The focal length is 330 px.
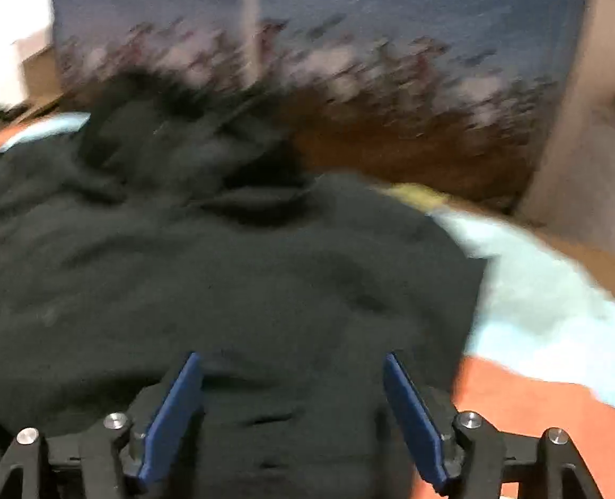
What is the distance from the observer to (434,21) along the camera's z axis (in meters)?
0.552

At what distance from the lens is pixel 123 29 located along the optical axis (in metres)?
0.649

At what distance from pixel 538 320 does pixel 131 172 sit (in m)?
0.404

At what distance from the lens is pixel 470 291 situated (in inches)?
7.88

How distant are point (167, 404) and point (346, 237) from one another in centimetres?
16.4

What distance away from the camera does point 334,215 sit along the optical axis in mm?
245

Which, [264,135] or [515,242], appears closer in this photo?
[264,135]

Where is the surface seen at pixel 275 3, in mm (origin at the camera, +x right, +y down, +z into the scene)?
(-62, -556, 576)

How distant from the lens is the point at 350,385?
14.0 cm

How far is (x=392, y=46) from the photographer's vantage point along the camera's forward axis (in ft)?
2.004

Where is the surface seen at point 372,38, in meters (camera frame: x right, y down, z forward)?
(0.149, -0.474, 0.606)

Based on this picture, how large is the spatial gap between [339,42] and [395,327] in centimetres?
68.4

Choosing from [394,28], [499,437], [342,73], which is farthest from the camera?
[342,73]

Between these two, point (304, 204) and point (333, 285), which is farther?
point (304, 204)

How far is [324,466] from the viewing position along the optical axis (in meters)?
0.108

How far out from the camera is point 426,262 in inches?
8.23

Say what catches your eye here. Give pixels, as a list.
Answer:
- jacket (218, 274)

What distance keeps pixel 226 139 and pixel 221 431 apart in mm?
239
